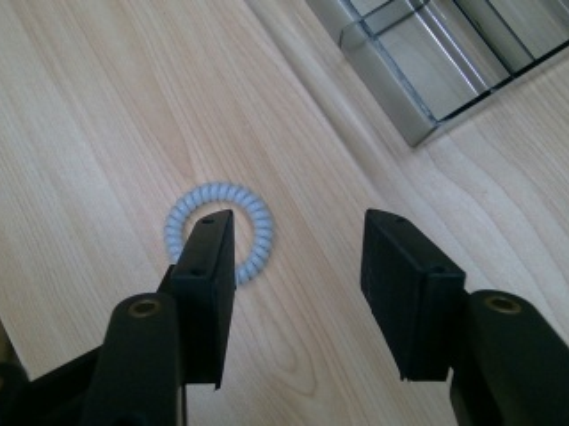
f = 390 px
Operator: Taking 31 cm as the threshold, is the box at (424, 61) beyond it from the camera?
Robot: no
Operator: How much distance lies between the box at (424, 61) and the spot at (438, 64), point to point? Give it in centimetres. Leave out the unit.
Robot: 0.7
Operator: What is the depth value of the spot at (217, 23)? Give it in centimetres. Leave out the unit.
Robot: 20.4
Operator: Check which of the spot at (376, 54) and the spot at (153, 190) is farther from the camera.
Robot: spot at (153, 190)
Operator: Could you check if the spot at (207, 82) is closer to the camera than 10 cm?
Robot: no
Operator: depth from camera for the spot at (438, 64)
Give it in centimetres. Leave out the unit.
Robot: 19.8
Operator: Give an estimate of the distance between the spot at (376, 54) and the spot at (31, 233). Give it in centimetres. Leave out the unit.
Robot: 18.7
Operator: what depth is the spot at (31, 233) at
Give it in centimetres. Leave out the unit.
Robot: 19.2
